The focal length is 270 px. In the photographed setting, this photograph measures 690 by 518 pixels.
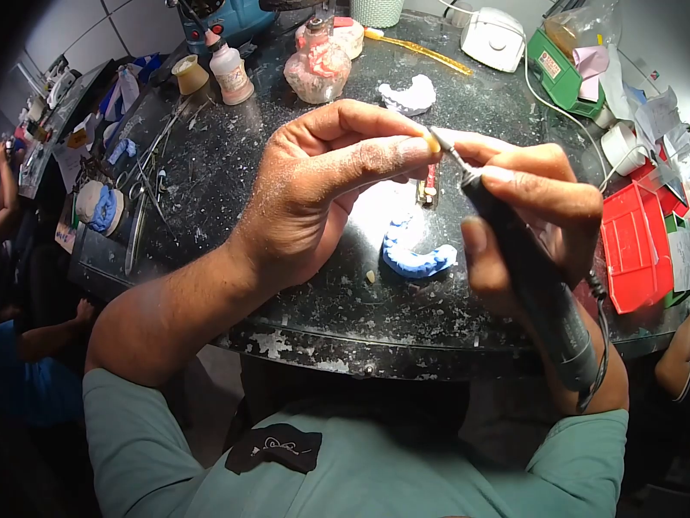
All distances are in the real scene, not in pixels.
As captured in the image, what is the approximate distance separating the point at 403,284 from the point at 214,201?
20.9 cm

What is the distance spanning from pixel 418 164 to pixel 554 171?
2.64 inches

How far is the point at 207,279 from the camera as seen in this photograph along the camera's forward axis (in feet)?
0.497

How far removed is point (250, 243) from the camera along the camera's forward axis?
0.141 m

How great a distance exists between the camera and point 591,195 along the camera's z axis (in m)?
0.065

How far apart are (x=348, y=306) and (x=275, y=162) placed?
5.52 inches

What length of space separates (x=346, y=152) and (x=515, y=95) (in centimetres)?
37.5

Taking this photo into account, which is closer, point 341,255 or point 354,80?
point 341,255

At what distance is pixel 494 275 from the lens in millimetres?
103

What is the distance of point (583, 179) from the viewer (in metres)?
0.267

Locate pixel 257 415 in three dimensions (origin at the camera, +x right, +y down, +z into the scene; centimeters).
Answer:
(-16.9, 28.6, 41.0)

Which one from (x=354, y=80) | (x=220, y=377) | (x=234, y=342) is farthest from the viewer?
(x=220, y=377)

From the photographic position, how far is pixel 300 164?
0.126m

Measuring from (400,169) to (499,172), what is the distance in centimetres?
4.8

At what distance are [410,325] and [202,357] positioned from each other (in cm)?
105.6

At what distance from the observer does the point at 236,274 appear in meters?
0.150

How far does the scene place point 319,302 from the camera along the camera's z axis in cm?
23.2

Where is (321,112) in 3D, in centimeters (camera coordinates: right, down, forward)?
(-1.5, -8.1, 13.2)

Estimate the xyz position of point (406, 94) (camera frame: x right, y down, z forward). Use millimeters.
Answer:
(66, -190, 258)

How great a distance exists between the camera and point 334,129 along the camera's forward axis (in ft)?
0.446

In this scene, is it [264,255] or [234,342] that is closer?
[264,255]

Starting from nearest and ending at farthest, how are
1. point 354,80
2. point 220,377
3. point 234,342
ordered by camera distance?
1. point 234,342
2. point 354,80
3. point 220,377

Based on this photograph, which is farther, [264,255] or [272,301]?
[272,301]
